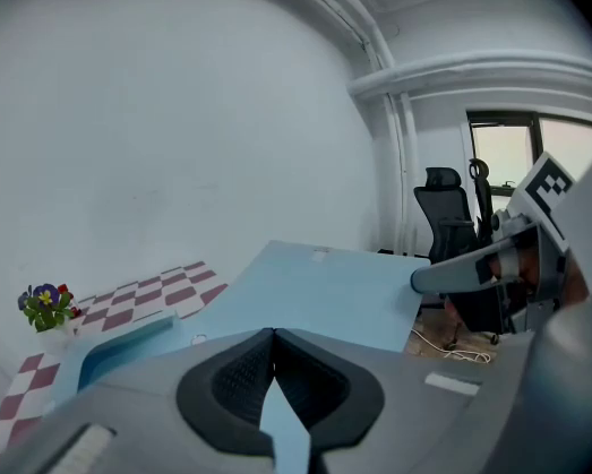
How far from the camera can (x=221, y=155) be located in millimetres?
682

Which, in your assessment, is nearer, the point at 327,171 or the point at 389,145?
the point at 327,171

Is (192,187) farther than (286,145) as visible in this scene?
No

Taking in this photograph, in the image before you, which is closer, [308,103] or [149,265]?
[149,265]

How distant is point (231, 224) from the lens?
0.75m

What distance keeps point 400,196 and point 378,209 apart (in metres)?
0.37

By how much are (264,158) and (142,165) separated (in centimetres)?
57.0

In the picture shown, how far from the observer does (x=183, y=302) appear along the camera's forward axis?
0.33m

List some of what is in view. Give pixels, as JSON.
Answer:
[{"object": "office chair", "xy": [443, 203]}, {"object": "blue panel", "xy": [329, 293]}]

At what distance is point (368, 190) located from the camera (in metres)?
1.81

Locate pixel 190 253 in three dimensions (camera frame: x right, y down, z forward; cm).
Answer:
(-43.6, 6.7, 62.7)

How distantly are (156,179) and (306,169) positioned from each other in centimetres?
84.4

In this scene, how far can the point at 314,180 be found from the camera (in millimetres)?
1142

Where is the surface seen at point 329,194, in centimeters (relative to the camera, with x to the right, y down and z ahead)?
(25.9, -32.5, 128.6)

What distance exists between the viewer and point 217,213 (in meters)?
0.70

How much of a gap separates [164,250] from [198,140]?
0.48 meters

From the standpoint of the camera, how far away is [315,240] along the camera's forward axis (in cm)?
121.2

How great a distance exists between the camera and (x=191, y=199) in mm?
613
